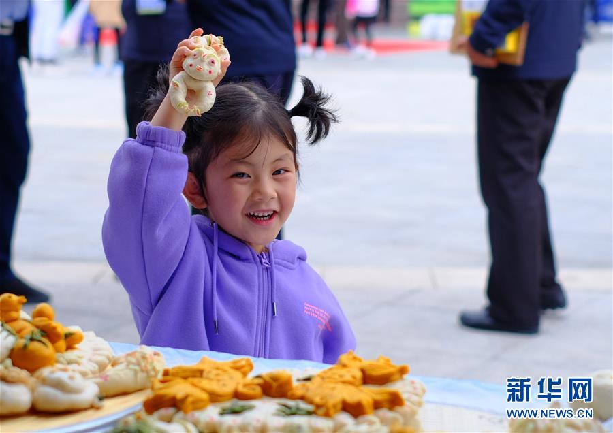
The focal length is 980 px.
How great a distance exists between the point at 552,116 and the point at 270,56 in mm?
1275

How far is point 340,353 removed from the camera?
201 centimetres

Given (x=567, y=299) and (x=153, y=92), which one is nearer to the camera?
(x=153, y=92)

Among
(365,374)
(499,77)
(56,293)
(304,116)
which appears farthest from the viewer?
(56,293)

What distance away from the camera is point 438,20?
2177 centimetres

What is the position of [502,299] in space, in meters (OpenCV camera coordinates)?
(0.80, 0.34, 3.97)

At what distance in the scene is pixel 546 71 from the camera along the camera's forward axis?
12.3ft

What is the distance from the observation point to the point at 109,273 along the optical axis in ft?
15.9

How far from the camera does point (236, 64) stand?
3.46m

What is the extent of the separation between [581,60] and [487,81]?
1183cm

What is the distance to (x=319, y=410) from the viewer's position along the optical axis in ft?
3.94

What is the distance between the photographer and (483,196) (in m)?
3.97

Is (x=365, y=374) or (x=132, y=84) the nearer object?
(x=365, y=374)

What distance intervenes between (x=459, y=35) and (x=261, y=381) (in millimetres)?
2942

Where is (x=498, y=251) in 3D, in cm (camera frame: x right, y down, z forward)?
(78, 14, 393)

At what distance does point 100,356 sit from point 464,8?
291 centimetres

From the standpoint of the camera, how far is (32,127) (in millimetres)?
9180

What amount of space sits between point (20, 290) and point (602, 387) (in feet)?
11.1

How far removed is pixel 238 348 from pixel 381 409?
0.67 m

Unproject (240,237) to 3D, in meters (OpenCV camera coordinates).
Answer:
(-0.13, 0.04, 1.92)

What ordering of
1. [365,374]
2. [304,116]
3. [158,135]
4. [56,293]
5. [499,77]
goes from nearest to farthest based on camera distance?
[365,374] < [158,135] < [304,116] < [499,77] < [56,293]

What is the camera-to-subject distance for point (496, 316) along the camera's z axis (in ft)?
13.2

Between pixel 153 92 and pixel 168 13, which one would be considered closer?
pixel 153 92
